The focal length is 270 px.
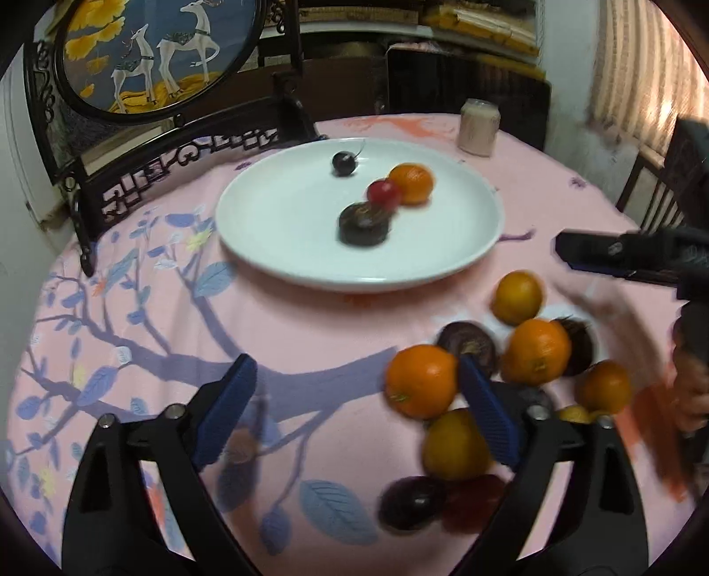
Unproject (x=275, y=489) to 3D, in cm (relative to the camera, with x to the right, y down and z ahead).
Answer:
(-3.8, 10.1, 10.0)

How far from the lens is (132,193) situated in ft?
0.878

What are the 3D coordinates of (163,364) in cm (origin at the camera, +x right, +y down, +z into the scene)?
(-12.7, 5.6, 14.3)

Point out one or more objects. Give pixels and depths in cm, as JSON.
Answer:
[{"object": "white plate", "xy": [275, 248], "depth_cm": 20.7}, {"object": "orange", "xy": [421, 381], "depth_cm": 11.1}]

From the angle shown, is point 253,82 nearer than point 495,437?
No

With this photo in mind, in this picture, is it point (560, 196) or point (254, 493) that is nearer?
point (254, 493)

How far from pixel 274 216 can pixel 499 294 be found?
201 mm

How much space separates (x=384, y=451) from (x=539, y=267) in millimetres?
197

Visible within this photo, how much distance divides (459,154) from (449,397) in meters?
0.385

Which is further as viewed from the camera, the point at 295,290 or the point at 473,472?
the point at 295,290

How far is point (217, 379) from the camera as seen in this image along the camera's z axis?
0.137 m

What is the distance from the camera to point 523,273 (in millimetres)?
159

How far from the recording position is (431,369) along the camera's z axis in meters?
0.113

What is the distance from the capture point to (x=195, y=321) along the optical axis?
6.44 inches

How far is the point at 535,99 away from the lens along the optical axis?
932mm

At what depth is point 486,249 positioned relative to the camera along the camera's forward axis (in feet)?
0.534

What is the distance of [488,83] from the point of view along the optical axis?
864mm

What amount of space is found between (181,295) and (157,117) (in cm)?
25.5
